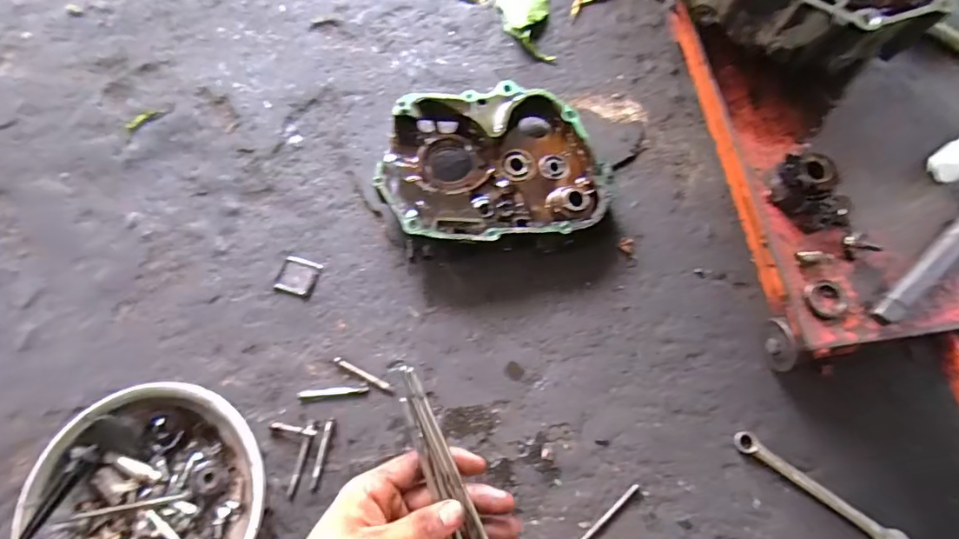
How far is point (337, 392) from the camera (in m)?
0.495
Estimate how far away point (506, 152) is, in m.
0.511
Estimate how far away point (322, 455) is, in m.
0.476
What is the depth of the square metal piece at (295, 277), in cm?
54.5
